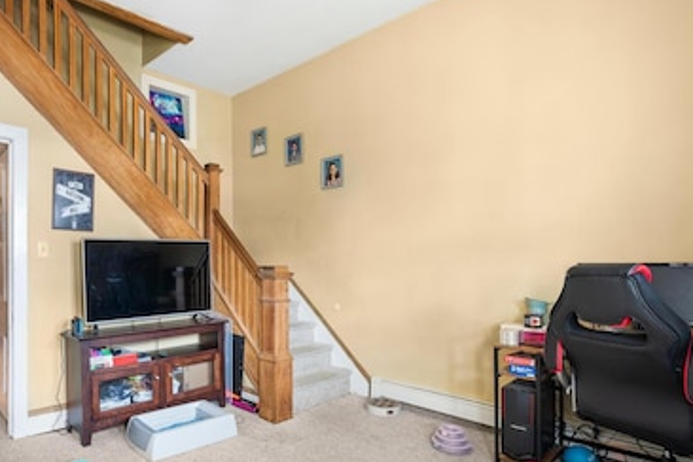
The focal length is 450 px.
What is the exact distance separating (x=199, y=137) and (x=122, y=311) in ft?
8.70

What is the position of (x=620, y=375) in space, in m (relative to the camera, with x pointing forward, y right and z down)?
(2.13, 1.13, 0.63)

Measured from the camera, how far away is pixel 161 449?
8.18 feet

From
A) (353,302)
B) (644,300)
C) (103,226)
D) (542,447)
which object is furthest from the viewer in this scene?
(353,302)

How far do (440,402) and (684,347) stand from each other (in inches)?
77.0

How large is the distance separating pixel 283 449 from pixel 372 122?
2.79 meters

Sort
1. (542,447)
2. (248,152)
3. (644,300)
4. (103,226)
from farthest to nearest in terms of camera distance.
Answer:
(248,152) > (103,226) > (542,447) > (644,300)

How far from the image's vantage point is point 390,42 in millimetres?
4060

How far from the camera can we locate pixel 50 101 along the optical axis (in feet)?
9.80

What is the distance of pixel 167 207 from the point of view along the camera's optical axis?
11.8ft

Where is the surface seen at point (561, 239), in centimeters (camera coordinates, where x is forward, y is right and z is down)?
(323, 133, 8)

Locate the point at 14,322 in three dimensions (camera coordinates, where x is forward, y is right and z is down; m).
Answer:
(2.73, -2.32, 0.63)

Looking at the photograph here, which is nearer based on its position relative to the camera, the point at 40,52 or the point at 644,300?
the point at 644,300

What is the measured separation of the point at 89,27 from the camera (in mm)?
3557

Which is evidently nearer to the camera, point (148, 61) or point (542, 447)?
point (542, 447)

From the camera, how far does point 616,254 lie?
3.03m

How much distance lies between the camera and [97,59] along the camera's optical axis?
3.35 metres

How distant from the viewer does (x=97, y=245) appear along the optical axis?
2.91 meters

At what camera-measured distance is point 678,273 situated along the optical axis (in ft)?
8.73

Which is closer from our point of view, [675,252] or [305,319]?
[675,252]

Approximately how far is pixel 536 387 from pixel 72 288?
3156 mm

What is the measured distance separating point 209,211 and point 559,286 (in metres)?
2.72

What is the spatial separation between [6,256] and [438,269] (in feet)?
10.7
